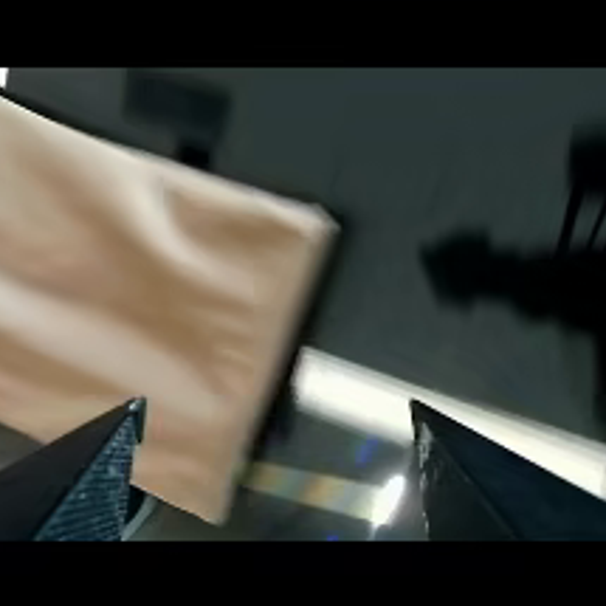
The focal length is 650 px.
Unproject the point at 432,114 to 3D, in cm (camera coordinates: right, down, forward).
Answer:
(4.7, -6.9, 24.5)

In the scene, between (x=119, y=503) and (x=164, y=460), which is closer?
(x=119, y=503)

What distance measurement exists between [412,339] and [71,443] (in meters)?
0.16

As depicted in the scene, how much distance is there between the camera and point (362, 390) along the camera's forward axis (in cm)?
27.6

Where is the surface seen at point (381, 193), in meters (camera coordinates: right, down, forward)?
(0.031, -0.043, 0.258)

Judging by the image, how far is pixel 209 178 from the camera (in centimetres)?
28.3

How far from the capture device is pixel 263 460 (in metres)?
0.30

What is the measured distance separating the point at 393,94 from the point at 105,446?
0.17 m

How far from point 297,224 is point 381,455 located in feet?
0.34

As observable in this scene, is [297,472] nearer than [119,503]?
No

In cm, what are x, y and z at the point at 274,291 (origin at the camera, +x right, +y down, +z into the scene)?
(-1.2, -0.5, 28.2)

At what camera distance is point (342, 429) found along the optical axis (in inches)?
11.13

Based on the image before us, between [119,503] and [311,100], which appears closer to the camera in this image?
[119,503]

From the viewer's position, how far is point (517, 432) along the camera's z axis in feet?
0.84

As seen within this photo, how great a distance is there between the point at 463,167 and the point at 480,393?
87mm

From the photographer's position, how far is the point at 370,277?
10.47 inches

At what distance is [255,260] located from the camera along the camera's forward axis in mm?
283

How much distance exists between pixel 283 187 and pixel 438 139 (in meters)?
0.07

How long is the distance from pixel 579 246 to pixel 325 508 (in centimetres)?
15.4

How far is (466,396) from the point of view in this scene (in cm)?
26.0

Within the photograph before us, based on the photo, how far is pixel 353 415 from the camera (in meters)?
0.28
